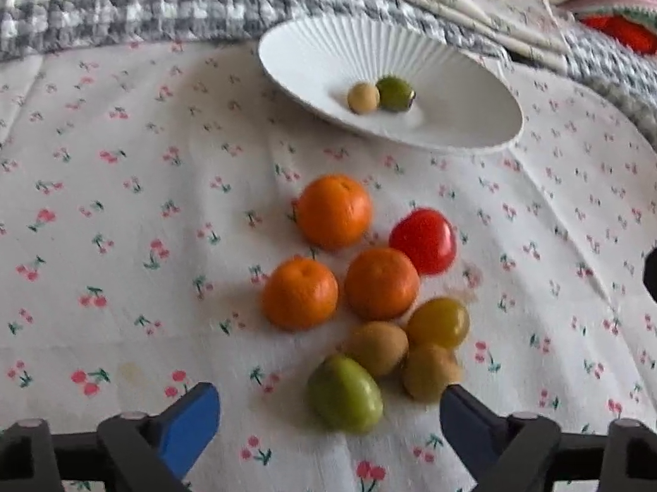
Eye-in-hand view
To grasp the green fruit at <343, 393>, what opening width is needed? My estimate is 3.4 cm.
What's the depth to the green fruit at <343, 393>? It's about 18.8 cm away.
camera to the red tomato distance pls Looks like 25.5 cm.
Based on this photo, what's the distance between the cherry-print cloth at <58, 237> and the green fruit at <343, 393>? Best guess: 17.7 cm.
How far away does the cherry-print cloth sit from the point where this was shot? I'd estimate 23.1 cm.
